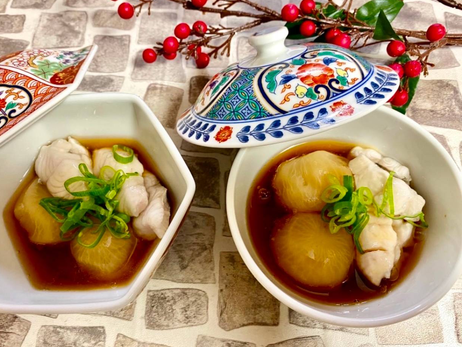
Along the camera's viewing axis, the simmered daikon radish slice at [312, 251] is 261 mm out.
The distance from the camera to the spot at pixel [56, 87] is 257 mm.
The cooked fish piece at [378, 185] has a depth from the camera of 271 mm.
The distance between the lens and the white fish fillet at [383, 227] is 260 mm.
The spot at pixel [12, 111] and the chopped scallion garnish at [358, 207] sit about 192 mm from each other.
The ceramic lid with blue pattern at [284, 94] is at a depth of 244 mm.
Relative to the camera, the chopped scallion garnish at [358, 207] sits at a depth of 259 mm.
